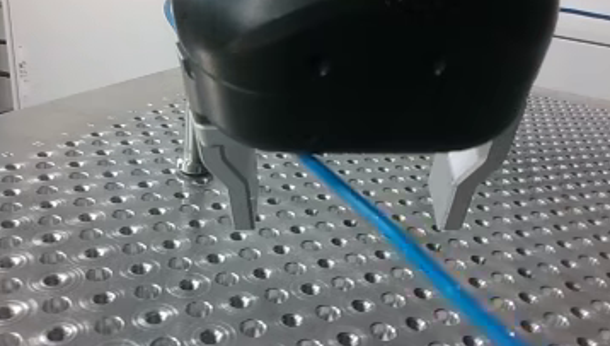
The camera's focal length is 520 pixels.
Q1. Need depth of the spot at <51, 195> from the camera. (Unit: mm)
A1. 232 millimeters, roughly.

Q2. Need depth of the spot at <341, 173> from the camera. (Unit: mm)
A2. 304 millimeters, roughly.

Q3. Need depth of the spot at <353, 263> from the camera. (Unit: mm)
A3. 217 millimeters, roughly.

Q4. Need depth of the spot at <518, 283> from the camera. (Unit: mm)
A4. 216 millimeters, roughly.

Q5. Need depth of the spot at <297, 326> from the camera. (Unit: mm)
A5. 173 millimeters, roughly.

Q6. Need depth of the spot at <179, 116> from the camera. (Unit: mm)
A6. 355 millimeters, roughly.

